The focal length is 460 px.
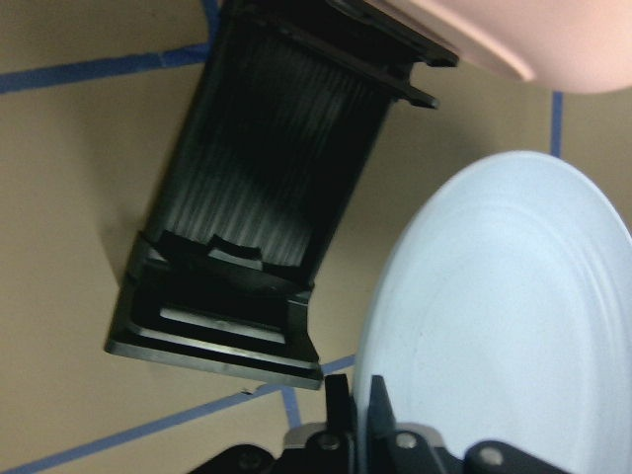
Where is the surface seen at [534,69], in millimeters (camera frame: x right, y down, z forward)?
(72, -56, 152)

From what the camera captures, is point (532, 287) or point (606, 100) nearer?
point (532, 287)

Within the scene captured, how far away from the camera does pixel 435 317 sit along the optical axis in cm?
18.4

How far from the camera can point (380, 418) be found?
0.127 metres

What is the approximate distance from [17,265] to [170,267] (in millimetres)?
84

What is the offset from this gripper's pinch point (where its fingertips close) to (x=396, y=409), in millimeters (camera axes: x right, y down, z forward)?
(17, 7, 13)

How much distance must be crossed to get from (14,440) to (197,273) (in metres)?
0.164

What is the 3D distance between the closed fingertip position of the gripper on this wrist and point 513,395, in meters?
0.086

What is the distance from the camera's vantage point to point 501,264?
196mm

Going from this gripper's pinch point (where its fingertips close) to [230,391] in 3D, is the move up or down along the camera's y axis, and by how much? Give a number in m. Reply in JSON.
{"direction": "down", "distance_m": 0.051}

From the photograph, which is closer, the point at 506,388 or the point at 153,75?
the point at 506,388

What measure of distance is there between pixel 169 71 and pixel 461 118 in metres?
0.194

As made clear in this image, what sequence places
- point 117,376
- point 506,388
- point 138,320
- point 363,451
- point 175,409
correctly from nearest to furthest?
point 363,451 → point 506,388 → point 138,320 → point 117,376 → point 175,409

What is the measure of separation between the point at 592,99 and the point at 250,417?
1.160 feet

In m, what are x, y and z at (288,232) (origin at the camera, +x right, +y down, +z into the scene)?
(-0.018, -0.004, 0.277)

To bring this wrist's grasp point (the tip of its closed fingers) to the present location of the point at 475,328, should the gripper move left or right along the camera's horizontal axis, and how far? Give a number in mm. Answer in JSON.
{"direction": "right", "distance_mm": 53}

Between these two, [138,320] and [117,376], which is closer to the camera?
[138,320]

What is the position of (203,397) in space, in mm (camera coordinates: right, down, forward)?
(-80, 111, 320)

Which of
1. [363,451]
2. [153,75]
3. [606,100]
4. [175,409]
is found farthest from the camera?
[606,100]

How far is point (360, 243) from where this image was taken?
1.065 feet

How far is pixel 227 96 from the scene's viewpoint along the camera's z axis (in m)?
0.244

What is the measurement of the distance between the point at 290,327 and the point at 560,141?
25.2 cm

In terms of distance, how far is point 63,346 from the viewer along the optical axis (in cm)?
27.7

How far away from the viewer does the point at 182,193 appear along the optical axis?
0.251m

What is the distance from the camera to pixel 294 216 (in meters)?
0.275

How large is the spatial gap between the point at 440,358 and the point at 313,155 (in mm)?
138

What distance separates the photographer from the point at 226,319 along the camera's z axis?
25.3cm
